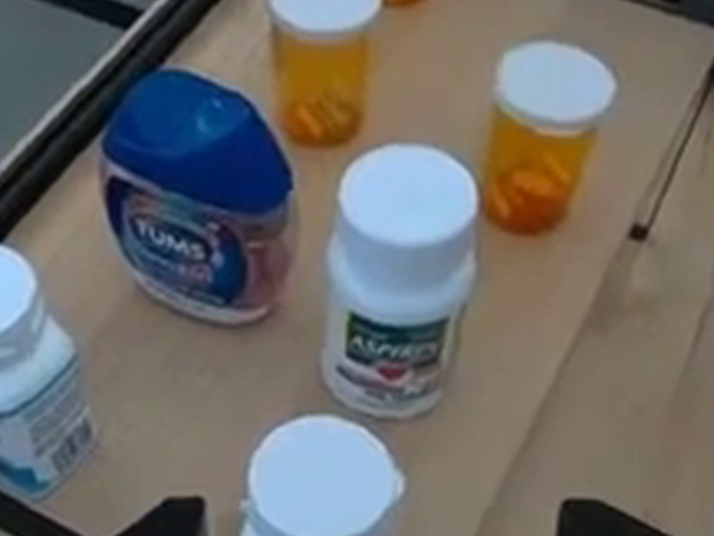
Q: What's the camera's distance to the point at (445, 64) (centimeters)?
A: Roughly 52.2 centimetres.
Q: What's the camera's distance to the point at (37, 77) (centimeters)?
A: Roughly 198.5 centimetres.
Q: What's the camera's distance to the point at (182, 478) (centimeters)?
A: Roughly 36.6 centimetres.
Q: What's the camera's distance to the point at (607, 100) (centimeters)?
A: Roughly 41.0 centimetres.
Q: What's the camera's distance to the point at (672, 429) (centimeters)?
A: Roughly 57.2 centimetres.
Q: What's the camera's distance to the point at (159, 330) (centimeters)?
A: Roughly 40.7 centimetres.
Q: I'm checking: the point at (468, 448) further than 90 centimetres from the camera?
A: Nope.
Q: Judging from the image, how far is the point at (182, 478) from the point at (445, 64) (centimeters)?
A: Roughly 25.2 centimetres.
